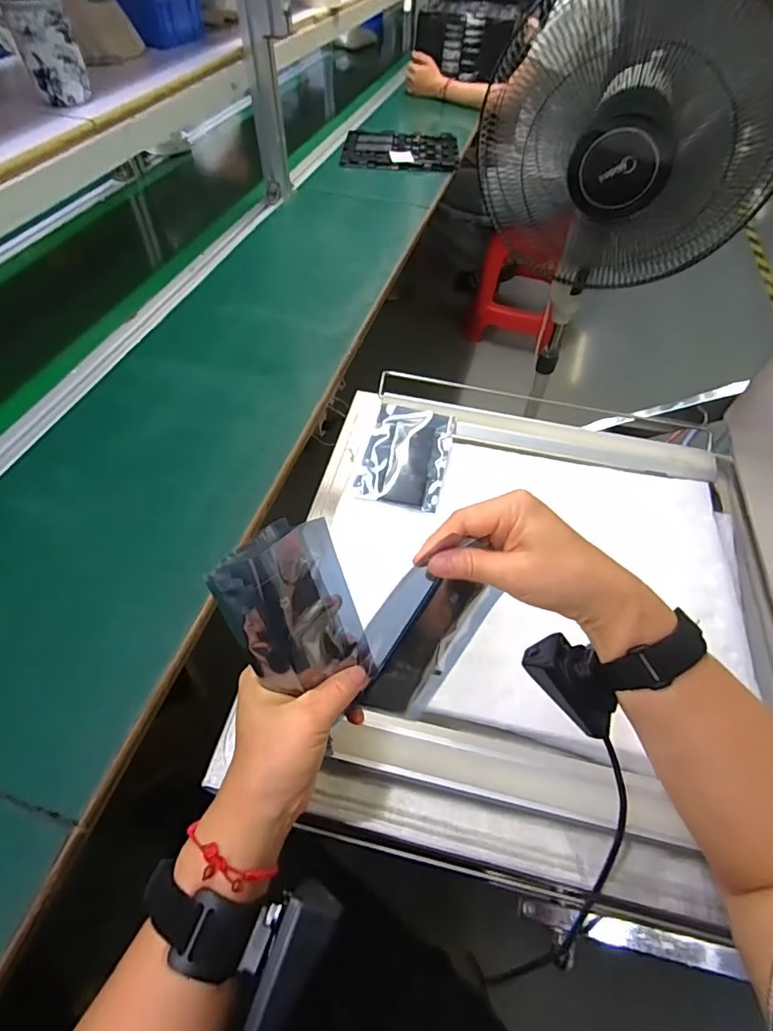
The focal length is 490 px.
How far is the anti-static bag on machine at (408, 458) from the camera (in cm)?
58.8
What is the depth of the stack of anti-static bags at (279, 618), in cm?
31.9
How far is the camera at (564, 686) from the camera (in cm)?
33.7
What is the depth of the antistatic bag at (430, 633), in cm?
36.4
